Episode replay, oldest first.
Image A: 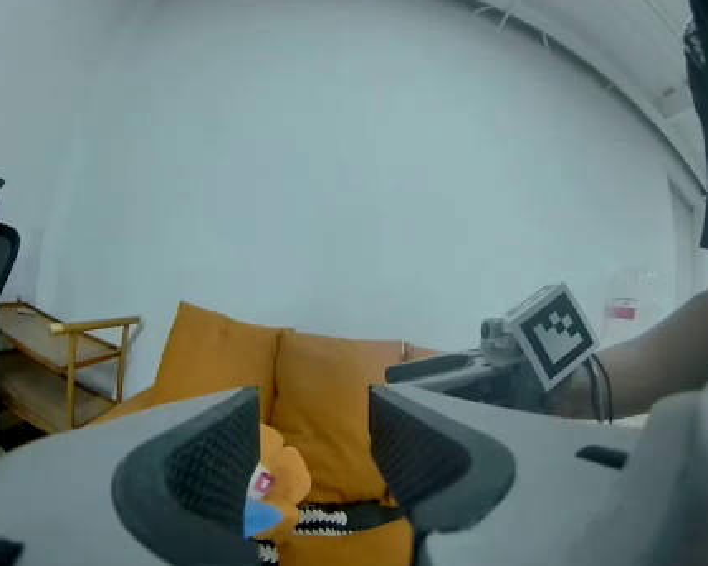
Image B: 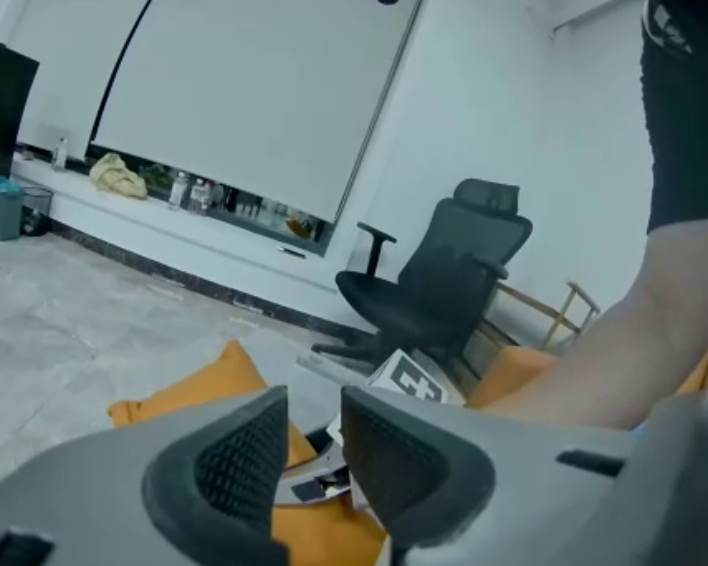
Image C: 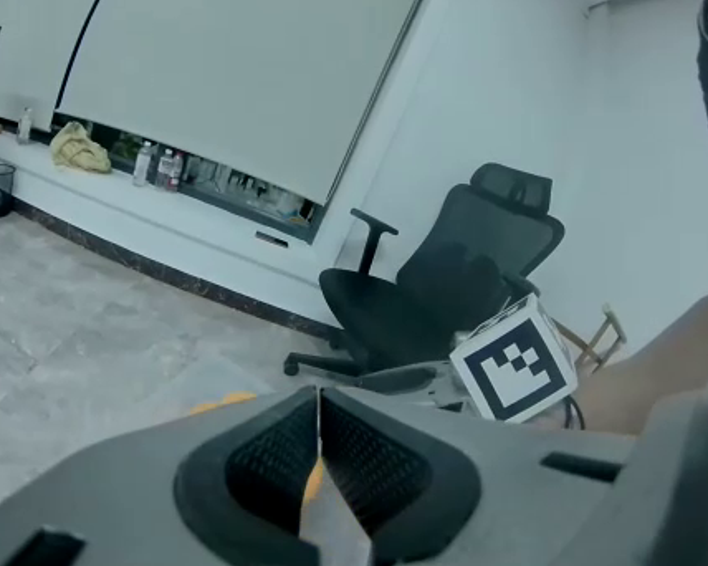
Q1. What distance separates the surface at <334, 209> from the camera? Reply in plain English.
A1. That's 1.050 m.

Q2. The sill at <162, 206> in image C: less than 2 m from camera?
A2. yes

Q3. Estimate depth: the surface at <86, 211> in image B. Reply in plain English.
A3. It's about 0.894 m away.

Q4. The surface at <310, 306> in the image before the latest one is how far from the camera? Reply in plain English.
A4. That's 1.343 m.

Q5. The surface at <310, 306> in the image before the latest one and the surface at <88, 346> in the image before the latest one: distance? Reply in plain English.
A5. 1.018 m or so.

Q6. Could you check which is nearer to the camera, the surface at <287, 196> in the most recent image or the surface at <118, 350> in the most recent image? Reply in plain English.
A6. The surface at <118, 350> in the most recent image.

